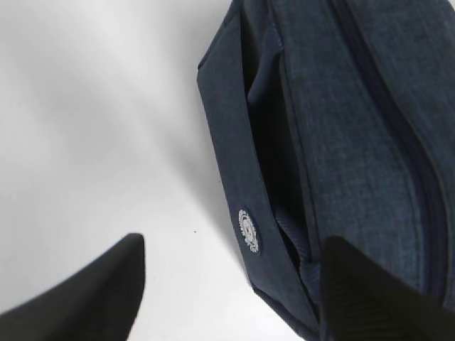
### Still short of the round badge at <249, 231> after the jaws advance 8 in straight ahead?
no

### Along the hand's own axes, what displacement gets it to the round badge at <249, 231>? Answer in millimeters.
right: 11 mm, then down: 44 mm, then forward: 87 mm

